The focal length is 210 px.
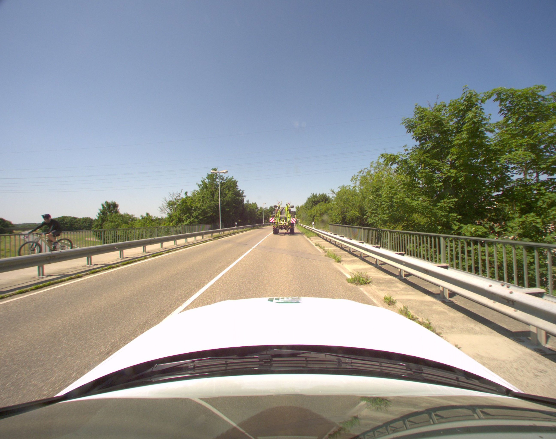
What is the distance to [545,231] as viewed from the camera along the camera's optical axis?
5.96 metres

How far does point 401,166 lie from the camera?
6777mm

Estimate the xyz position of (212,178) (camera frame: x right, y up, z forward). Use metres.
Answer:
(-11.44, 6.57, 34.45)

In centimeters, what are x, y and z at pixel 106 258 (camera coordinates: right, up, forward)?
(-686, -157, 814)

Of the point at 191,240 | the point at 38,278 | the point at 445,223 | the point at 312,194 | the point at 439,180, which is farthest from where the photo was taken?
the point at 312,194

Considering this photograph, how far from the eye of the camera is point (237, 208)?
1704 inches

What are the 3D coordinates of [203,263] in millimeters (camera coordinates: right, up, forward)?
(-2774, -1578, 7360)

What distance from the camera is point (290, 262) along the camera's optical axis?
7523mm

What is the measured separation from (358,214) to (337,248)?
15.3 ft

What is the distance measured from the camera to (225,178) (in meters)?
37.1

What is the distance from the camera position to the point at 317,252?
986cm

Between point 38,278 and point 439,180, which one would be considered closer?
point 38,278

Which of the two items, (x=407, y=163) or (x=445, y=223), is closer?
(x=407, y=163)

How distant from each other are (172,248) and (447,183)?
12379 mm

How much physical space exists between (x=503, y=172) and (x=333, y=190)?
10.1m

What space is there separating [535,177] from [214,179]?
3440 centimetres

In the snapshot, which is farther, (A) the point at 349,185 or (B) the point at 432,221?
(A) the point at 349,185

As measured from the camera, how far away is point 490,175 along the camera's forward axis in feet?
21.6

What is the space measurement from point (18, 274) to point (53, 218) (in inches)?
158

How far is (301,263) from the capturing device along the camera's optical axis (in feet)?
23.5

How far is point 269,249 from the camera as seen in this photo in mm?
10906

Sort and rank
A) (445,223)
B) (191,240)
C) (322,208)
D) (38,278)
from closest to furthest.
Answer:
1. (38,278)
2. (445,223)
3. (191,240)
4. (322,208)

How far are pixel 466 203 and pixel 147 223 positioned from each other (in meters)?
40.2
